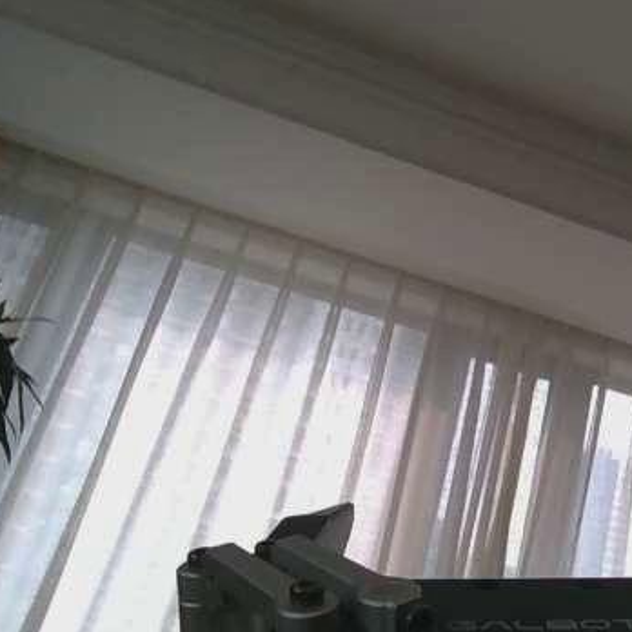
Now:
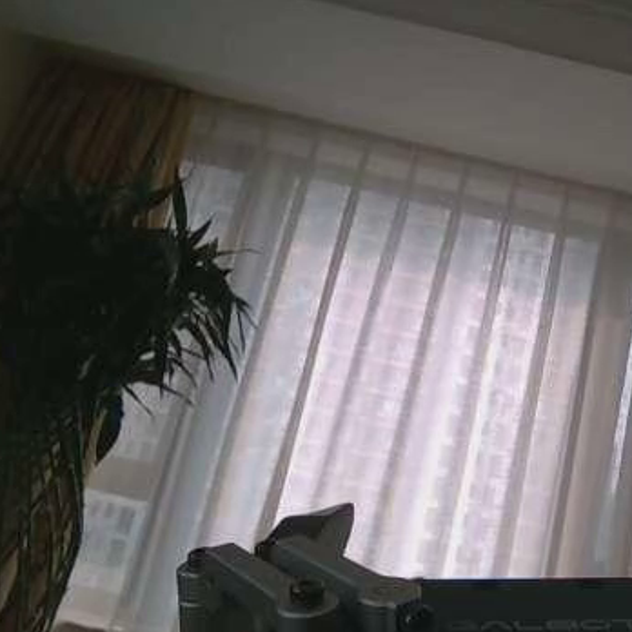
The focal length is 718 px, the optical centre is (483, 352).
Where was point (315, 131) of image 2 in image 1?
[137, 193]
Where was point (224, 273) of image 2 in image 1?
[9, 342]
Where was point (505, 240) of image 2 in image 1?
[334, 322]
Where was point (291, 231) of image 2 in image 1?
[101, 293]
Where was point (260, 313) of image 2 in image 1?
[52, 384]
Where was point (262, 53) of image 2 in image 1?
[81, 109]
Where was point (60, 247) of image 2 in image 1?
out of view
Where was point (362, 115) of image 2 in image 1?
[190, 184]
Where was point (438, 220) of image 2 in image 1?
[265, 296]
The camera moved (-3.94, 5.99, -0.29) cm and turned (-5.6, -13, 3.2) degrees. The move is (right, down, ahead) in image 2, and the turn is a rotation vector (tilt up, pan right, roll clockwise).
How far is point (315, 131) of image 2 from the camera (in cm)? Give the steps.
Same point in image 1: (137, 193)
Lens distortion: small
Without the rotation = (137, 193) rotated by (5.6, 13, -3.2) degrees = (306, 147)
Parallax in y = 147 − 131 = 16 px
Pixels from centre = 147 − 352 = -205 px
Depth = (focal length × move down − pixels from centre × move ahead) ÷ parallax = (718 × 5.99 − (-205) × (-0.29)) ÷ 16 = (4300.82 − 59.45) ÷ 16 = 4241.37 ÷ 16 = 265.1 cm
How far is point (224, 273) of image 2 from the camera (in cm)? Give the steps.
Same point in image 1: (9, 342)
Lens distortion: small
Without the rotation = (9, 342) rotated by (5.6, 13, -3.2) degrees = (212, 296)
Parallax in y = 296 − 273 = 23 px
Pixels from centre = 296 − 352 = -56 px
Depth = (focal length × move down − pixels from centre × move ahead) ÷ parallax = (718 × 5.99 − (-56) × (-0.29)) ÷ 23 = (4300.82 − 16.24) ÷ 23 = 4284.58 ÷ 23 = 186.3 cm
